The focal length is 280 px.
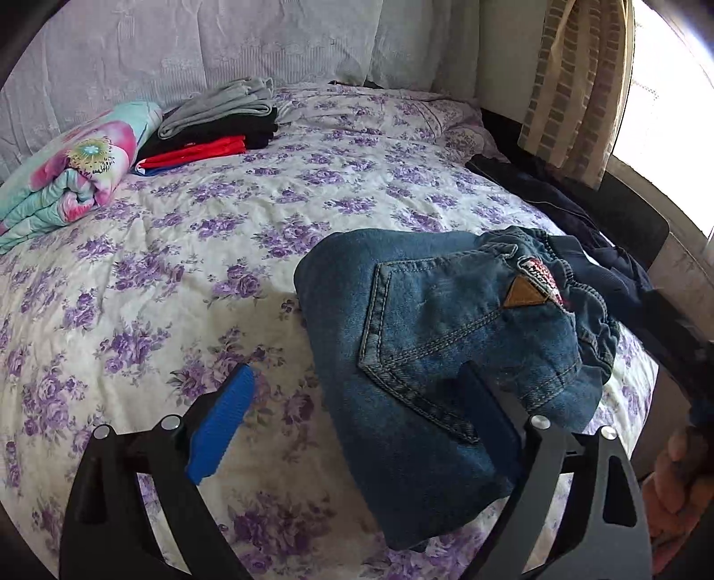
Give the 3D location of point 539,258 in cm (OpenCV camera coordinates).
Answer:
(13.0, -2.4, 16.1)

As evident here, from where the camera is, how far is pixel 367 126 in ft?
1.93

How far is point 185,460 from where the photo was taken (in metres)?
0.06

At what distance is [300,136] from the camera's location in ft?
1.71

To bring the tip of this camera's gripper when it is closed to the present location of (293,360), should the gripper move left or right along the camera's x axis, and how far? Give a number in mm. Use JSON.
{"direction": "left", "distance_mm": 39}

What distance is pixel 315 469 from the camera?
123mm

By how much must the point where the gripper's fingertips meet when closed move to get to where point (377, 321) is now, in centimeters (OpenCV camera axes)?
(1.1, -2.1, 0.1)

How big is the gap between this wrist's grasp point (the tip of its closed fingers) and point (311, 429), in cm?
4.9

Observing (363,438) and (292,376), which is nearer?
(363,438)

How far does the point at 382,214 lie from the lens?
0.32m

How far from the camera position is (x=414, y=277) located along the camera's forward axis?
0.483 feet

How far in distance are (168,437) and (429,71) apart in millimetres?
1018

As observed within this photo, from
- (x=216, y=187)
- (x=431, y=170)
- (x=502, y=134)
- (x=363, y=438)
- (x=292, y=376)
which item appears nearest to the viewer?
(x=363, y=438)

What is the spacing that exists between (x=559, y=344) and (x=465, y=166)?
1.996ft

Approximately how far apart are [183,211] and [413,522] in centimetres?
36.8

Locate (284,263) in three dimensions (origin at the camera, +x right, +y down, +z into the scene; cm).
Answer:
(-6.3, -2.6, 23.8)

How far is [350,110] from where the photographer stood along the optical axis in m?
0.57

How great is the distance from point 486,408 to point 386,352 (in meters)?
0.05

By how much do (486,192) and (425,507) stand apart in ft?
1.76

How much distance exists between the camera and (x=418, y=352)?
0.12 meters

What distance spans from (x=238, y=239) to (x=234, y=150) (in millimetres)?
320

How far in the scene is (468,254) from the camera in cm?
16.4

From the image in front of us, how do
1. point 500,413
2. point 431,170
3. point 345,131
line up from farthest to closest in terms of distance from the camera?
1. point 345,131
2. point 431,170
3. point 500,413

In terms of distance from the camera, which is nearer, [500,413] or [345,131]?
[500,413]

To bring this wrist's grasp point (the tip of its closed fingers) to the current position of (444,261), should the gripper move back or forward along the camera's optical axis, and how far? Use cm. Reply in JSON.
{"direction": "forward", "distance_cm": 2.8}

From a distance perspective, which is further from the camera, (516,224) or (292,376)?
(516,224)

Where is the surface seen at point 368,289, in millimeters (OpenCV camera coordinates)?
(7, -2, 141)
